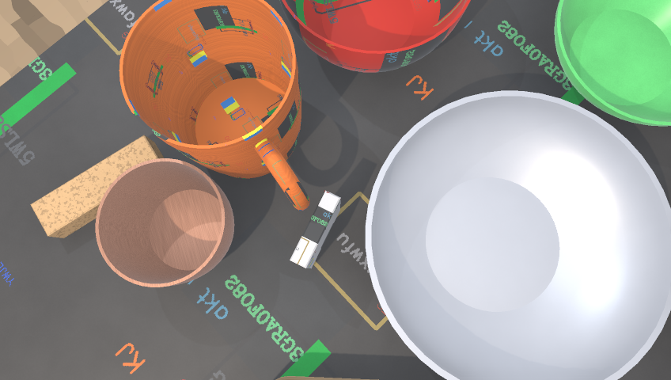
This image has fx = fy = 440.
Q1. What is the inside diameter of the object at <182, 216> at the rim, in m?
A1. 0.070

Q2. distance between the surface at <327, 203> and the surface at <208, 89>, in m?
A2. 0.134

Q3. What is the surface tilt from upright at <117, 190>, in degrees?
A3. 1

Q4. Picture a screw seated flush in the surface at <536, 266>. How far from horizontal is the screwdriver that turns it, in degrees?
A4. 90

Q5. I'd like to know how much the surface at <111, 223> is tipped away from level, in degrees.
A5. 88

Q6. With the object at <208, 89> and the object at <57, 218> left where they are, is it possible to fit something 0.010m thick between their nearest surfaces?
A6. yes

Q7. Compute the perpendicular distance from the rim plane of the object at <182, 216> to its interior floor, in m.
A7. 0.051

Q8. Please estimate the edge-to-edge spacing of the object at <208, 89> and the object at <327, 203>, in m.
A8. 0.005

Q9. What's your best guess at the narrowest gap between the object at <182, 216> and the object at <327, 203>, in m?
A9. 0.041

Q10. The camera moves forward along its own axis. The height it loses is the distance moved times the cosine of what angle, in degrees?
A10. 10

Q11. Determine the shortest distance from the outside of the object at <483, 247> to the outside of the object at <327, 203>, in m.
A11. 0.016

